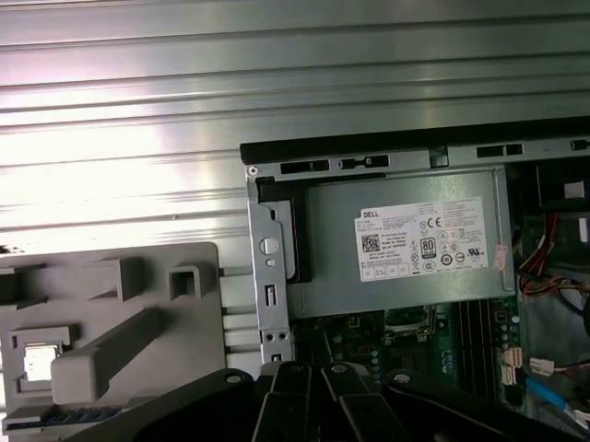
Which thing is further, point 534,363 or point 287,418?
point 534,363

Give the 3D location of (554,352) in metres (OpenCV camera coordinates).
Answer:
(0.276, 0.131, 0.381)

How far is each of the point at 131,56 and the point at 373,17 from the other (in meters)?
0.25

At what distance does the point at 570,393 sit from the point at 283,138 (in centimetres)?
39.4

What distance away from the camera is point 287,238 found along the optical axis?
199 millimetres

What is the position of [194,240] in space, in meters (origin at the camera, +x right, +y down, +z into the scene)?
(-0.099, 0.013, 0.368)

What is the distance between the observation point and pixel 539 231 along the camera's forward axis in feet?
1.13

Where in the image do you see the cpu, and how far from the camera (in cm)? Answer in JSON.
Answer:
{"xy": [37, 362], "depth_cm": 34.6}

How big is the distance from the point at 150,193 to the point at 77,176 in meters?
0.08

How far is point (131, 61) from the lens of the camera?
36.4 centimetres

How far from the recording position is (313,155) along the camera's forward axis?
20.2 cm

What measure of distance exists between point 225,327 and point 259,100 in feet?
0.76

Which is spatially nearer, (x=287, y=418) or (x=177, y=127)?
(x=287, y=418)

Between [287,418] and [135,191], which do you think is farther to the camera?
[135,191]

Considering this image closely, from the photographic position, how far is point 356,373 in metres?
0.11

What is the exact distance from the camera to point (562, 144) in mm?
207

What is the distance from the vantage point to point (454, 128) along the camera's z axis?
0.672ft

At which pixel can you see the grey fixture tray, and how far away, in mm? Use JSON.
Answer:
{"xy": [112, 314], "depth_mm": 359}

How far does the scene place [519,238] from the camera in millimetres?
317
